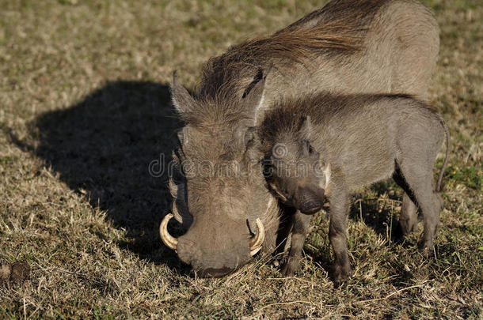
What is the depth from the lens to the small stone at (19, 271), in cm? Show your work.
Edges: (19, 260), (19, 281)
True size across the line of sight: about 12.7 cm
Size in pixels = 281 - 260 = 21 px
Focal length: about 1080 px
Depth = focal length * true size / size in pixels = 1080 * 12.7 / 21 = 653.1 cm
